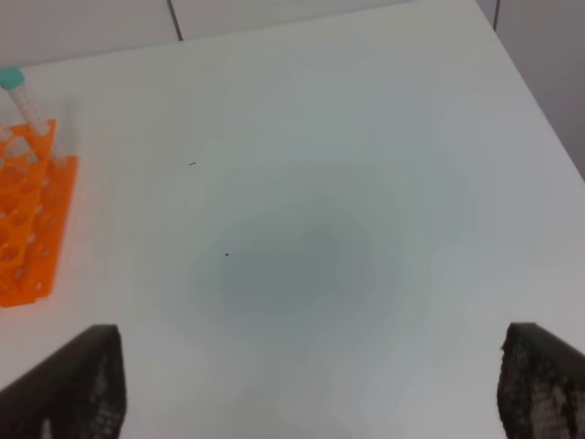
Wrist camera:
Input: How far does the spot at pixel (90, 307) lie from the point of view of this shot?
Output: 17.8 inches.
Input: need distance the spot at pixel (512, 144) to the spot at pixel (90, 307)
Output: 15.6 inches.
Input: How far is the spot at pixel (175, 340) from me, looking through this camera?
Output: 16.6 inches.
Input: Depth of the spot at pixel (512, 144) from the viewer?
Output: 20.0 inches.
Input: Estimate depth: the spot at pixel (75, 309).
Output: 17.8 inches.
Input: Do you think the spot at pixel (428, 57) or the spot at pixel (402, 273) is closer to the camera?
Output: The spot at pixel (402, 273).
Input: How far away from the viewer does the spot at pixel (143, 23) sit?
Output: 26.5 inches.
